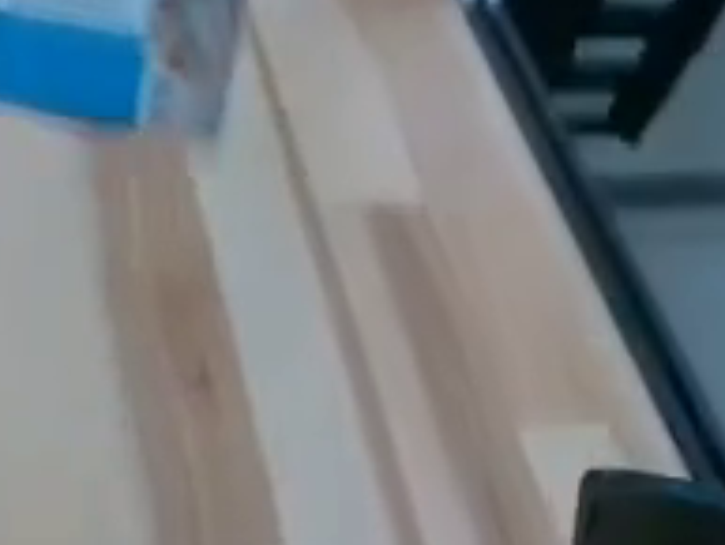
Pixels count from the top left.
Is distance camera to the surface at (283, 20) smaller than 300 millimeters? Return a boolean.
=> false
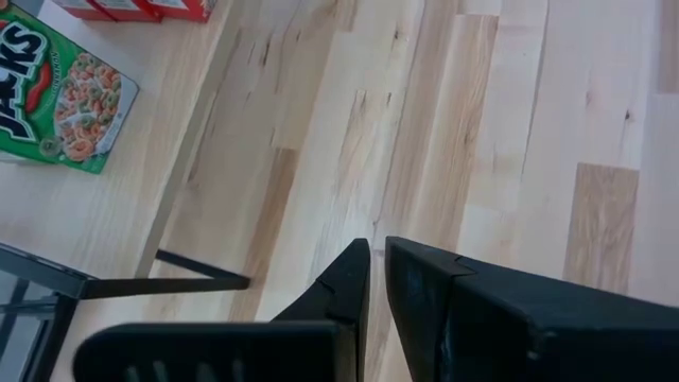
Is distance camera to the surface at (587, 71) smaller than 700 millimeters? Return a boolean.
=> true
